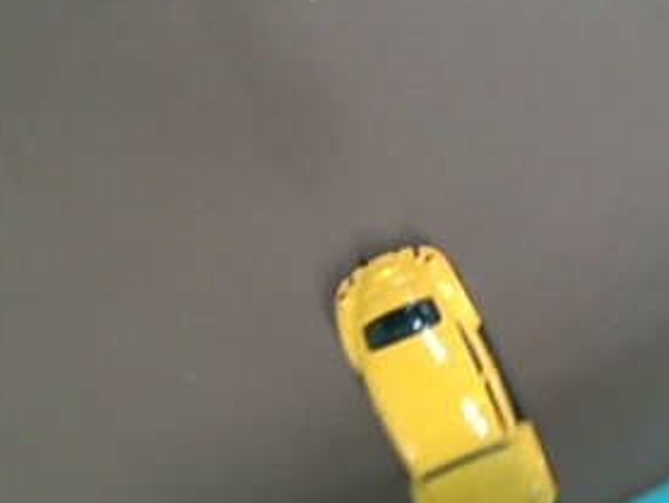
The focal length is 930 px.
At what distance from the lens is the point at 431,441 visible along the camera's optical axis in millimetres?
312

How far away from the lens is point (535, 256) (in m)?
0.33

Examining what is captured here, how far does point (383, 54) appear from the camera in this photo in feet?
1.06

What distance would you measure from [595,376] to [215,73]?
173mm

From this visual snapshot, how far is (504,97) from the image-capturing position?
1.050ft

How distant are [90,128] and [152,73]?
3.0 centimetres

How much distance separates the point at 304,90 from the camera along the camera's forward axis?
0.33 metres

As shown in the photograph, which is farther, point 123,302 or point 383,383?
point 123,302

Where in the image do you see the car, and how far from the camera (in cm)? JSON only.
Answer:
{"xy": [441, 403], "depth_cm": 30.9}

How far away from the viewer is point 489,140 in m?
0.32

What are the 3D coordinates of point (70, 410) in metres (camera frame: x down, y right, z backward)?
(0.058, -0.095, -0.351)

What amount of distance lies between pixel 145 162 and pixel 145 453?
0.11m

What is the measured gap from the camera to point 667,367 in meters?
0.33

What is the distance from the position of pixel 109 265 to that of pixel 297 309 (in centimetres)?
6.9

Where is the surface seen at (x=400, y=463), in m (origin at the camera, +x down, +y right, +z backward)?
(0.077, 0.025, -0.341)

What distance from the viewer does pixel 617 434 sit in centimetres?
33.1

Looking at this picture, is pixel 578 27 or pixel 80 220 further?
pixel 80 220
